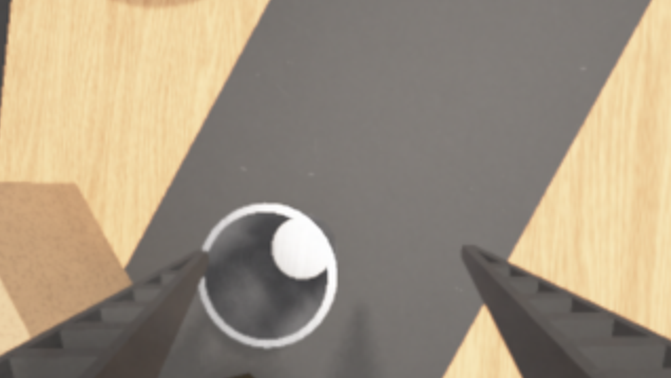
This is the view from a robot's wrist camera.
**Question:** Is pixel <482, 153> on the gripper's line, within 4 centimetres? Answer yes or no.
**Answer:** No

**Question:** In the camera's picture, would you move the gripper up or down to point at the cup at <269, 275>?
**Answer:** Down

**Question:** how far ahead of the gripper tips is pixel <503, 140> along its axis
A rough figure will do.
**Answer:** ~14 centimetres

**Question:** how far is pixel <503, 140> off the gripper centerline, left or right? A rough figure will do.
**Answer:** 11 centimetres right

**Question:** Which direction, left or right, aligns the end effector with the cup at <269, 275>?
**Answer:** Left

